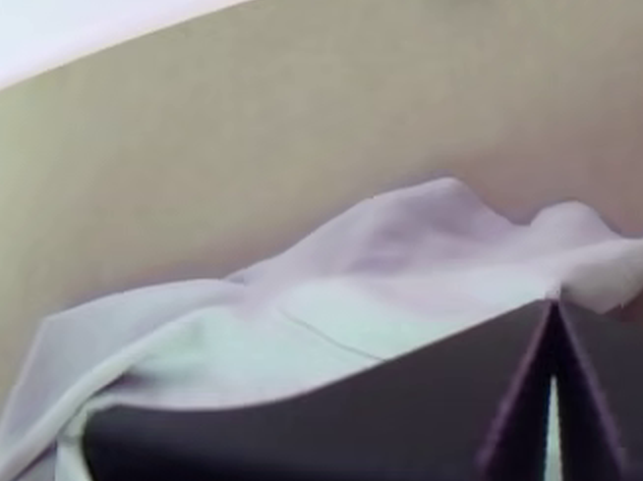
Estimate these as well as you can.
**Compute the depth of the spot at [618, 230] in camera coordinates. In inches, please.**
11.1

**how far away is the spot at [409, 128] from the camera in this shot
In inches, please.**
13.3

**what is distance of the spot at [421, 22] to the camera
In inches, please.**
13.8

**Which sits further from the lens, the spot at [335, 128] or the spot at [425, 385]?**
spot at [335, 128]

**How far from the spot at [409, 128] is the spot at [425, 385] (inches)?**
11.1

